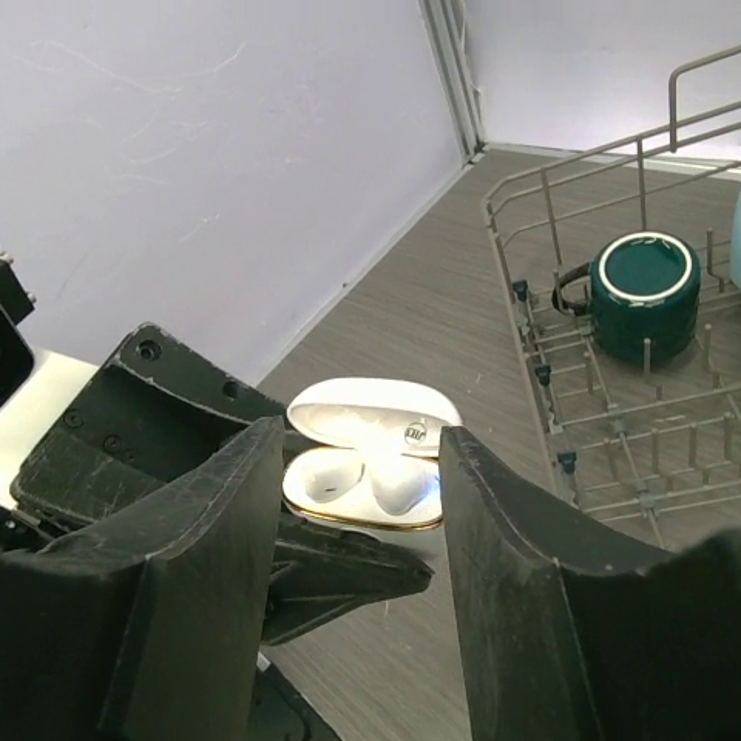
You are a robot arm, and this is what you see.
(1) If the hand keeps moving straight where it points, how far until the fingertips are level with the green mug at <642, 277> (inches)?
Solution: 11.1 in or so.
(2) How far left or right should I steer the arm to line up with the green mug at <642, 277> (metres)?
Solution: Roughly 0.219 m to the right for the green mug at <642, 277>.
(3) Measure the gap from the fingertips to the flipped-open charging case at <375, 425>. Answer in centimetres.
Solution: I estimate 2.0 cm.
